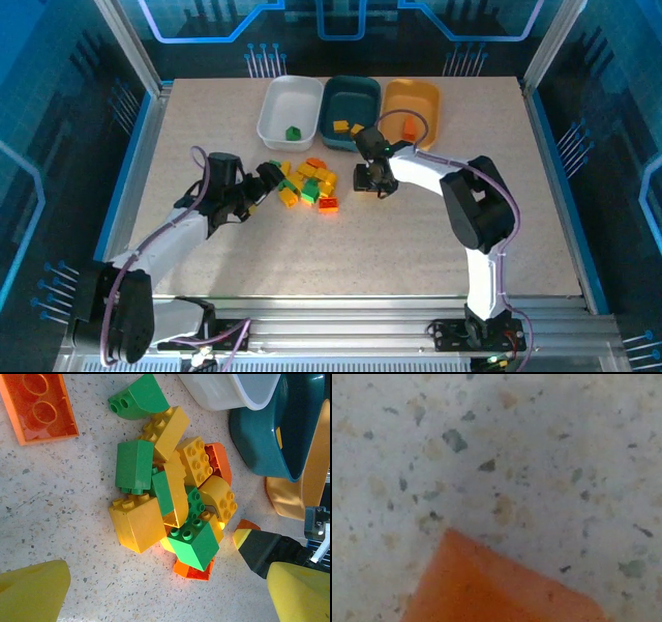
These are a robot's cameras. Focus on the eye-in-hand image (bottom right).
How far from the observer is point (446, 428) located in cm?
9.1

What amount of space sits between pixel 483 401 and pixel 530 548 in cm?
2.9

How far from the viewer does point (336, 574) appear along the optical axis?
9.4 cm

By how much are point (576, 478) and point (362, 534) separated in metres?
0.042

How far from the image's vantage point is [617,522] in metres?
0.092

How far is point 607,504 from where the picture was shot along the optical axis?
92mm

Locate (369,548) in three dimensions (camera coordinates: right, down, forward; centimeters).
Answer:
(-2.5, 1.0, 9.3)

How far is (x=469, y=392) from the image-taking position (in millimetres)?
90

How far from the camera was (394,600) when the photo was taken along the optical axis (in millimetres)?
94

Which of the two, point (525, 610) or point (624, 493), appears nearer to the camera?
point (525, 610)

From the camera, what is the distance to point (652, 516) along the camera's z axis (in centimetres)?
9.2

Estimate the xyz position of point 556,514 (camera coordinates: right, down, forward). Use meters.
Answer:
(0.011, 0.003, 0.092)

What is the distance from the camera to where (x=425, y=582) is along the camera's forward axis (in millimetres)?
90

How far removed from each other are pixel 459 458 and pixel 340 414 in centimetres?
2.4

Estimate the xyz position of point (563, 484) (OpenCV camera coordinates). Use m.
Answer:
(0.012, -0.002, 0.092)

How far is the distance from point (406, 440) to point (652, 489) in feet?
0.149

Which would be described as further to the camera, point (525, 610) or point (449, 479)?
point (449, 479)

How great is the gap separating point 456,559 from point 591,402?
37mm

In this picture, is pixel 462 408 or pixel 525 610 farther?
pixel 462 408

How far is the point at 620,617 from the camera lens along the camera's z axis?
9.4 cm

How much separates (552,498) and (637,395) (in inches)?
0.92
